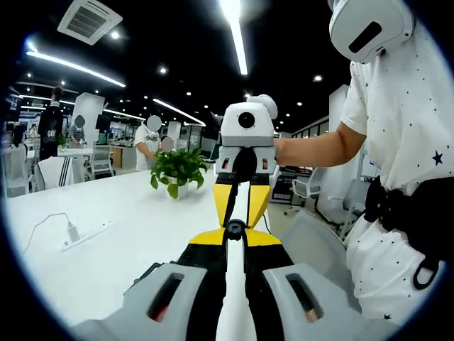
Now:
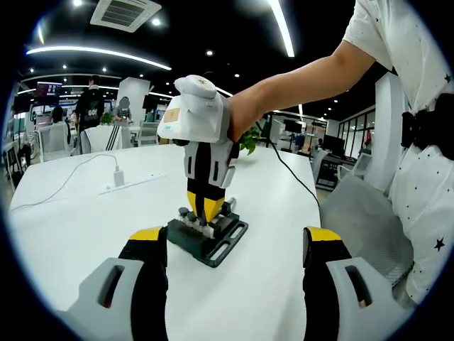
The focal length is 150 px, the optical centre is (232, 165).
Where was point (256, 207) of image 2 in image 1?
hidden
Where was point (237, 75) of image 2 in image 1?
[189, 93]
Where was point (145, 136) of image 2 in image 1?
[98, 160]
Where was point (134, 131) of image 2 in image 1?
[87, 154]
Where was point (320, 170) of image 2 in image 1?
[276, 185]
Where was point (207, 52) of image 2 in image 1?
[161, 70]
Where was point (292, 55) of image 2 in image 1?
[245, 74]
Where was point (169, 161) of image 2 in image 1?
[121, 200]
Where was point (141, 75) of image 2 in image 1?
[96, 91]
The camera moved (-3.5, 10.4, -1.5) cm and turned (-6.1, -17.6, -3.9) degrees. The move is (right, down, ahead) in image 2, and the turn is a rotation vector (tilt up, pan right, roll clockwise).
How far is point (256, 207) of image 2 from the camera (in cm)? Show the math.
Match in image 1: hidden, so can't triangulate
Estimated depth ≈ 43.5 cm
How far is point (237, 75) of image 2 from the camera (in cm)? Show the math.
Match in image 1: (189, 93)
Lens distortion: too large to triangulate
Estimated depth ≈ 453.8 cm
